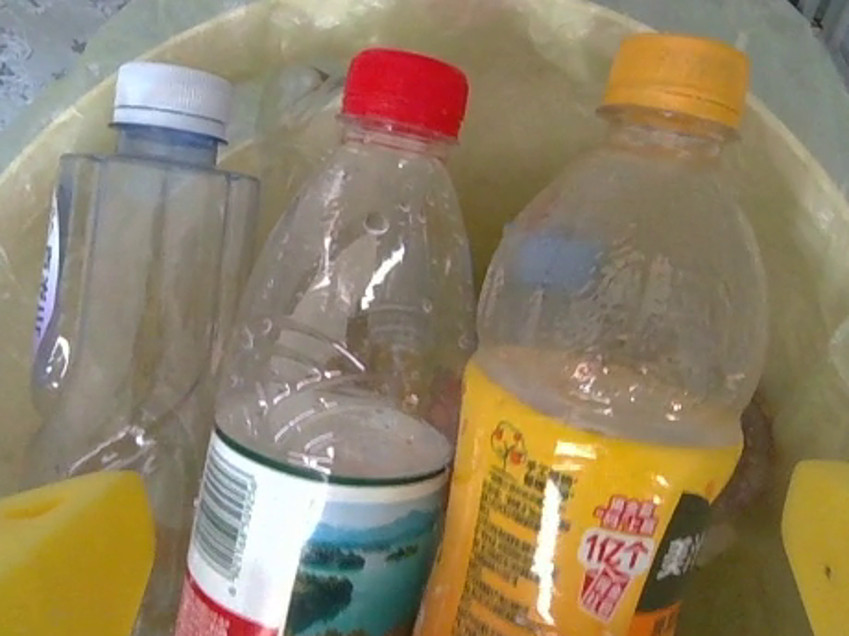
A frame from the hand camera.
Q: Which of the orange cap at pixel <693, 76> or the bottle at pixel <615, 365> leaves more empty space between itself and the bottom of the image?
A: the orange cap
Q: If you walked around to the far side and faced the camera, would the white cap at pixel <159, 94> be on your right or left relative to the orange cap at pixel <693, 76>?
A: right
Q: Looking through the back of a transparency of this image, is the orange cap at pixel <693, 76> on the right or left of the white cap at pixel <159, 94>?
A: left
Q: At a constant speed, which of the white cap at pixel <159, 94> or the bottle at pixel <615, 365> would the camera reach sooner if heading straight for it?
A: the bottle
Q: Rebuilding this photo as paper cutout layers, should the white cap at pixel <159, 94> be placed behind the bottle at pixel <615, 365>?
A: yes
